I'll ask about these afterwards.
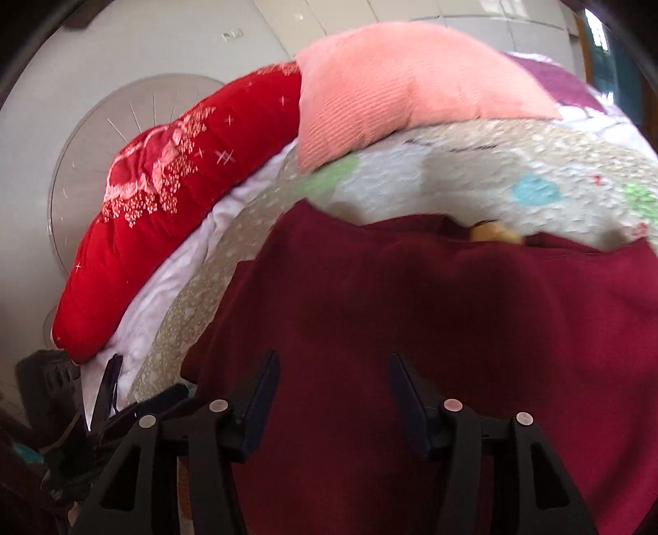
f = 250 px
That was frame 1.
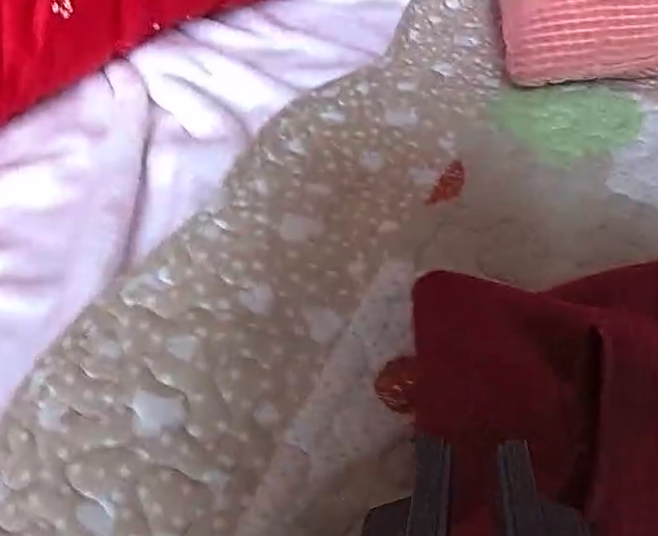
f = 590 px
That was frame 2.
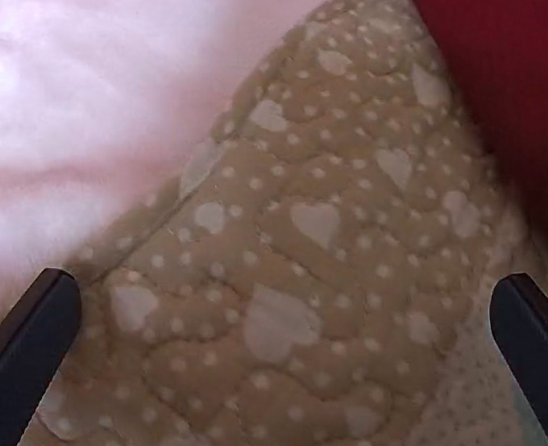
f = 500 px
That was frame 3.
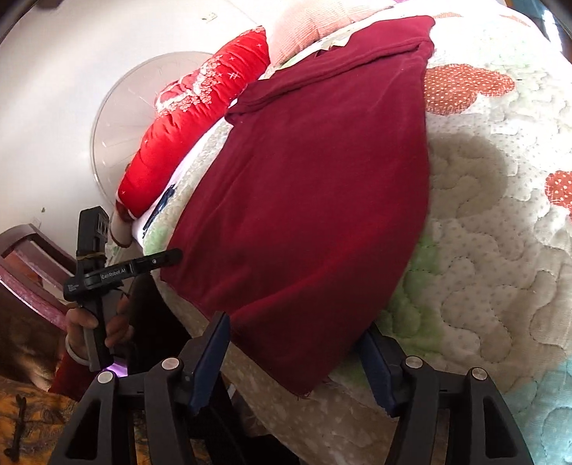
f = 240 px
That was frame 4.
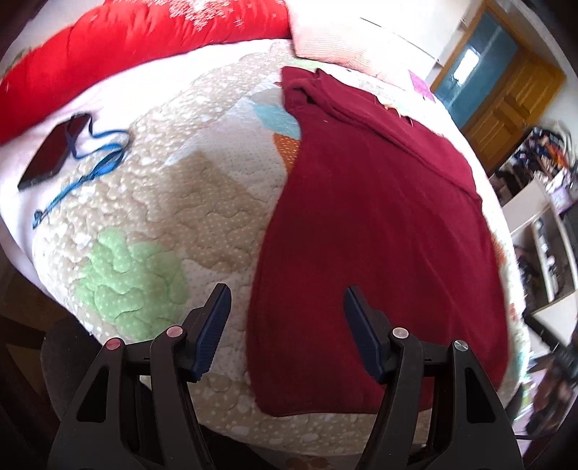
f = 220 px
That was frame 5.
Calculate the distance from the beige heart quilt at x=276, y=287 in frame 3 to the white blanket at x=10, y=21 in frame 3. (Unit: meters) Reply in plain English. The straight-line distance between the beige heart quilt at x=276, y=287 in frame 3 and the white blanket at x=10, y=21 in frame 3 is 0.142 m.
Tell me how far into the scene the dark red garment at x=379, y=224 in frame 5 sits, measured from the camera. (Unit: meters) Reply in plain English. The camera sees the dark red garment at x=379, y=224 in frame 5 at a depth of 0.191 m.
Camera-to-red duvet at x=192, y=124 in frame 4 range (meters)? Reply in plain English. The distance between the lens and the red duvet at x=192, y=124 in frame 4 is 0.671 m.
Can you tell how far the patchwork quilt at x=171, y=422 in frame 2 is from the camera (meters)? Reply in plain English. The distance between the lens and the patchwork quilt at x=171, y=422 in frame 2 is 0.181 m.
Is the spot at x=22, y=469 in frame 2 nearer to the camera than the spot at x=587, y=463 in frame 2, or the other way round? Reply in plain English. Between the spot at x=587, y=463 in frame 2 and the spot at x=22, y=469 in frame 2, the one closer to the camera is the spot at x=587, y=463 in frame 2.
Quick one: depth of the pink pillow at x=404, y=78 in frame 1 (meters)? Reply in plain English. The pink pillow at x=404, y=78 in frame 1 lies at roughly 0.223 m from the camera.
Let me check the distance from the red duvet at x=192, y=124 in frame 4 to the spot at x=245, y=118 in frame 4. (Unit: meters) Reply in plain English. Straight-line distance, the red duvet at x=192, y=124 in frame 4 to the spot at x=245, y=118 in frame 4: 0.363 m.
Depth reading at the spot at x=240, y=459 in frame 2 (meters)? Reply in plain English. The scene depth at the spot at x=240, y=459 in frame 2 is 0.175 m.
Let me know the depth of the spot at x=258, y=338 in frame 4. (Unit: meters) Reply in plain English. The spot at x=258, y=338 in frame 4 is at a depth of 0.118 m.
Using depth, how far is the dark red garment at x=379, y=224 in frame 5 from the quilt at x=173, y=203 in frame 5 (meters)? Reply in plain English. The 3D distance between the dark red garment at x=379, y=224 in frame 5 and the quilt at x=173, y=203 in frame 5 comes to 0.176 m.
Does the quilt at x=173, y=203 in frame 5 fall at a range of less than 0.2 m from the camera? Yep
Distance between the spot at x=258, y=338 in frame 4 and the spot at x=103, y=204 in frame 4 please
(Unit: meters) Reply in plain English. The 3D distance between the spot at x=258, y=338 in frame 4 and the spot at x=103, y=204 in frame 4 comes to 1.704 m.
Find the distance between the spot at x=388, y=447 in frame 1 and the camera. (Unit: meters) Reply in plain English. Measured from the camera, the spot at x=388, y=447 in frame 1 is 0.107 m away.
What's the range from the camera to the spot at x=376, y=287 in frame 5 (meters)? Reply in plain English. The camera is separated from the spot at x=376, y=287 in frame 5 by 0.159 m.
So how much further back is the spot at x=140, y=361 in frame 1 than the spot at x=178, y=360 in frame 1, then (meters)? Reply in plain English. Subtracting the depth of the spot at x=178, y=360 in frame 1 from that of the spot at x=140, y=361 in frame 1 gives 0.054 m.
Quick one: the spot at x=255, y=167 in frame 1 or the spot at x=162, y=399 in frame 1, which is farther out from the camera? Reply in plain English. Measured from the camera, the farther of the spot at x=162, y=399 in frame 1 and the spot at x=255, y=167 in frame 1 is the spot at x=255, y=167 in frame 1.
